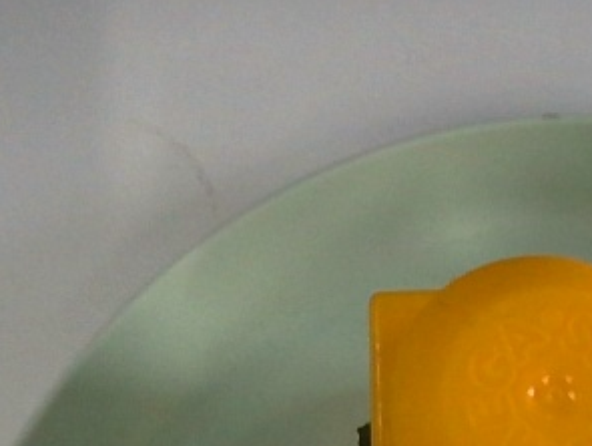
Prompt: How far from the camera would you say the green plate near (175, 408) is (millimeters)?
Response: 129

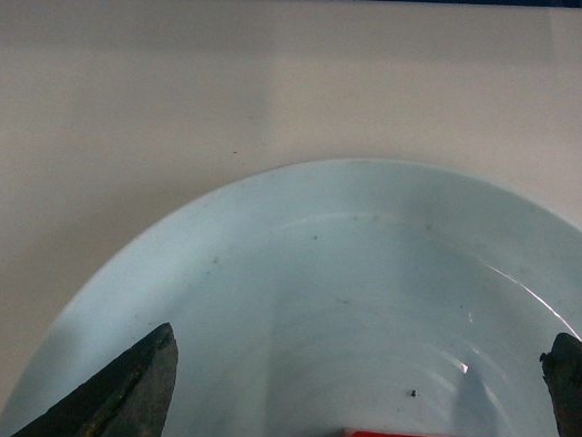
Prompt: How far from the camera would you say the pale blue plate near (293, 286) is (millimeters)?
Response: 135

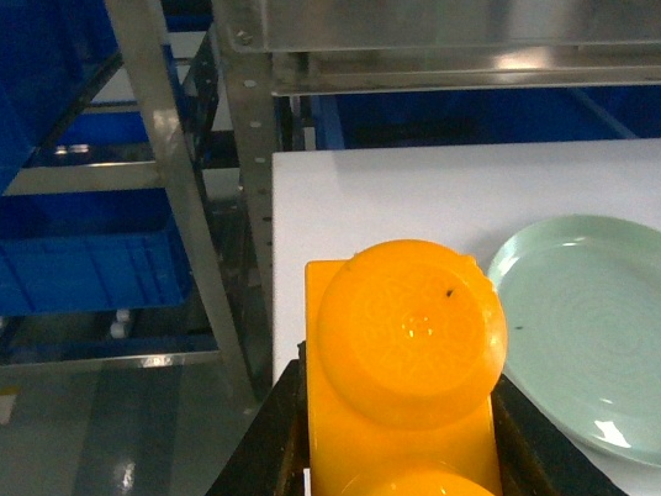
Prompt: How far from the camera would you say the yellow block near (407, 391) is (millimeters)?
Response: 69

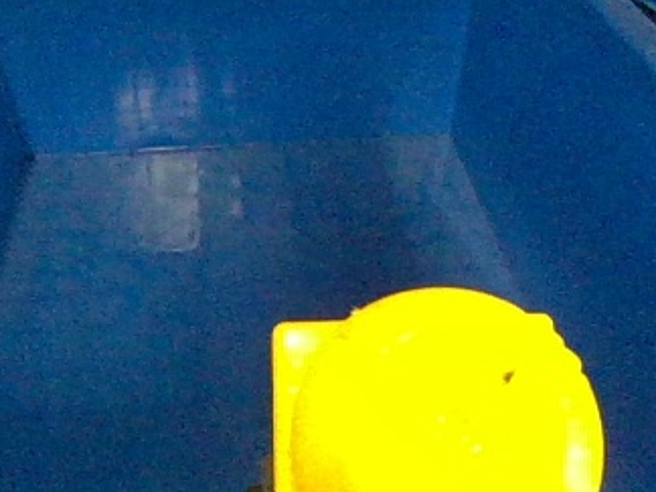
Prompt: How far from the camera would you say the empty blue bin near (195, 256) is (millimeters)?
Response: 510

